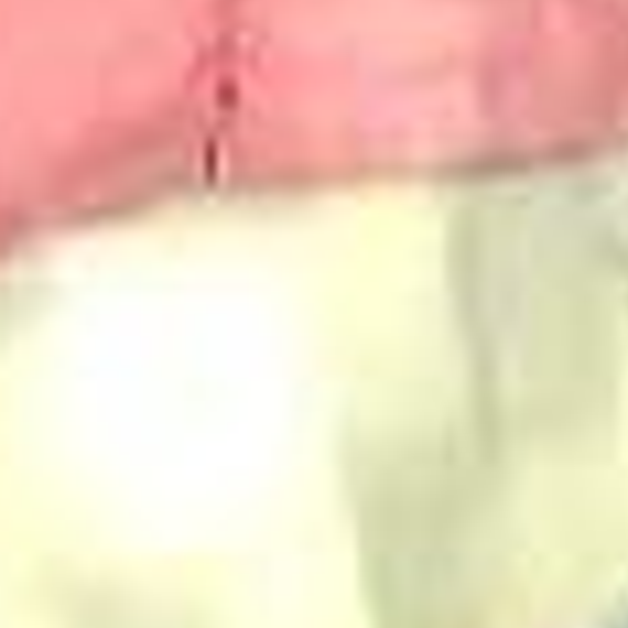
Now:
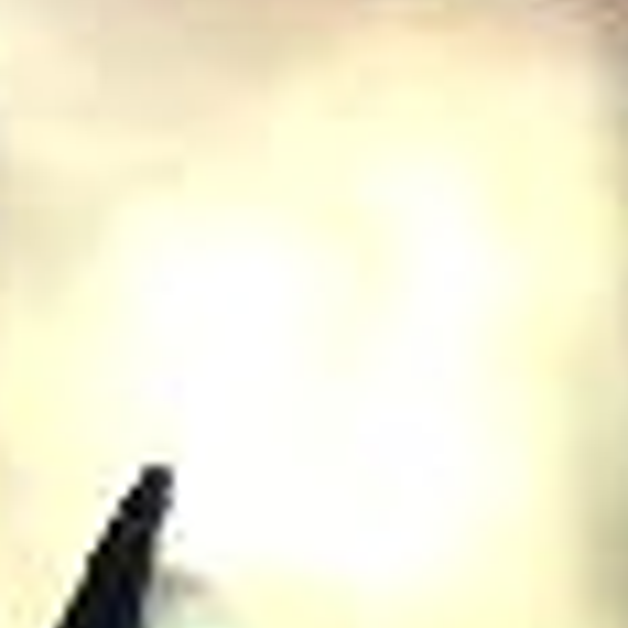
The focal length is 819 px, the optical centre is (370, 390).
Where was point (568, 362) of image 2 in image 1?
[258, 533]
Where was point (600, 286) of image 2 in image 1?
[279, 464]
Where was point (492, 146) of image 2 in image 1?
[145, 377]
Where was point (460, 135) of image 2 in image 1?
[112, 377]
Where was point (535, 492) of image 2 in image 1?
out of view
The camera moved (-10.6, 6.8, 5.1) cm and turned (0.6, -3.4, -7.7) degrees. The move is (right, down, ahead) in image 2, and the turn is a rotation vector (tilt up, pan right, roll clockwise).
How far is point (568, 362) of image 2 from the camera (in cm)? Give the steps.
Match in image 1: (258, 533)
Lens distortion: small
Without the rotation = (258, 533) rotated by (-0.6, 3.4, 7.7) degrees = (288, 528)
Disparity in x = 288 - 568 = -280 px
Pixels from centre = 288 - 370 = -82 px
Depth = (focal length · move right - pixels from centre · move ahead) / disparity = (819 · (-10.6) - (-82) · 5.1) / (-280) = (-8681.4 - (-418.2)) / (-280) = -8263.2 / (-280) = 29.5 cm
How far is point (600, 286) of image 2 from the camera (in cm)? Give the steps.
Match in image 1: (279, 464)
Lens distortion: small
Without the rotation = (279, 464) rotated by (-0.6, 3.4, 7.7) degrees = (318, 463)
Disparity in x = 318 - 600 = -282 px
Pixels from centre = 318 - 370 = -52 px
Depth = (focal length · move right - pixels from centre · move ahead) / disparity = (819 · (-10.6) - (-52) · 5.1) / (-282) = (-8681.4 - (-265.2)) / (-282) = -8416.2 / (-282) = 29.8 cm
